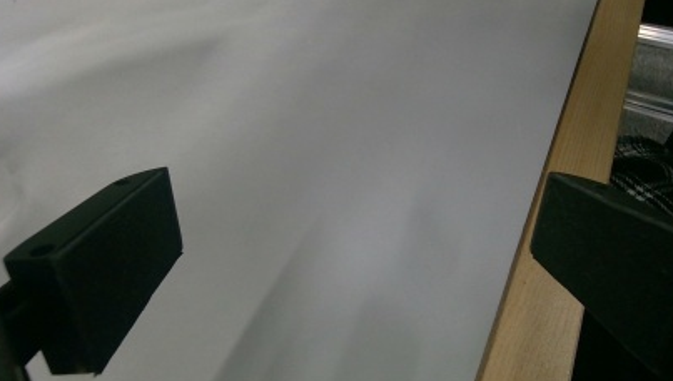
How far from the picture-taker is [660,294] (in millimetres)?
62

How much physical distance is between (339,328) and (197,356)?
0.050m

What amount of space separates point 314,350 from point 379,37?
0.189 meters

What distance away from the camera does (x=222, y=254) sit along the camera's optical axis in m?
0.146

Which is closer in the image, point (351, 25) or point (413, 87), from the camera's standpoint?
point (413, 87)

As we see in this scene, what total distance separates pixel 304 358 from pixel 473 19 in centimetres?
23.0

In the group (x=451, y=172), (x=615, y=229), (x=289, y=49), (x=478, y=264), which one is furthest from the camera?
(x=289, y=49)

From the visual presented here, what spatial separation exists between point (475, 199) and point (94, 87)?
217 mm

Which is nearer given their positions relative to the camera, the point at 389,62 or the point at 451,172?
the point at 451,172

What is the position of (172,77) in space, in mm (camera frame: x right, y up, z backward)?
(-96, 66, -211)

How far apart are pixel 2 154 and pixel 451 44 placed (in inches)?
10.02

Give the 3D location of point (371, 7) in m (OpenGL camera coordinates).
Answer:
(0.024, 0.127, -0.251)

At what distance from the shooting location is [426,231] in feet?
0.495

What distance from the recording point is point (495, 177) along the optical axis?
16.6 cm

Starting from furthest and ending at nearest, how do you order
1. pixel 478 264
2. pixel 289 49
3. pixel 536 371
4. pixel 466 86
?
1. pixel 289 49
2. pixel 466 86
3. pixel 478 264
4. pixel 536 371

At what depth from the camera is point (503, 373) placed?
12.0 centimetres

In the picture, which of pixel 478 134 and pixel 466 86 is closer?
pixel 478 134

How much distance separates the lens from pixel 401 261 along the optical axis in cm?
14.3

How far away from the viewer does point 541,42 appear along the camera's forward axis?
224 millimetres

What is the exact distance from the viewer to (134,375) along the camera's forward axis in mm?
120

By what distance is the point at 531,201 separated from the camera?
0.159 meters

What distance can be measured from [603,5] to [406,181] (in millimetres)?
224

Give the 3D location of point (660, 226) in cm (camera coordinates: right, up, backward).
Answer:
(5.5, -0.6, -6.2)
